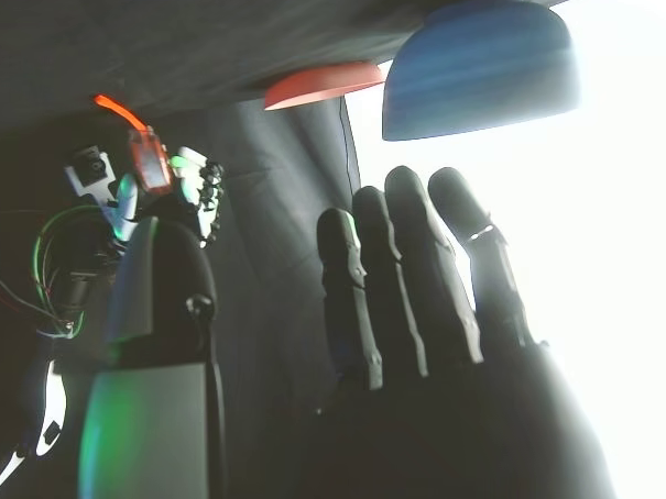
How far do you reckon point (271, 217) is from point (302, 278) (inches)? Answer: 5.5
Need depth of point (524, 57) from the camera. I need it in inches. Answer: 6.8
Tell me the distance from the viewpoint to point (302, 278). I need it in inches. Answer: 28.3
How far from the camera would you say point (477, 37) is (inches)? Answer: 7.0
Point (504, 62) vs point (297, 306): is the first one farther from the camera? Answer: no
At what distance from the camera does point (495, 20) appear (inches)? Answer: 6.9
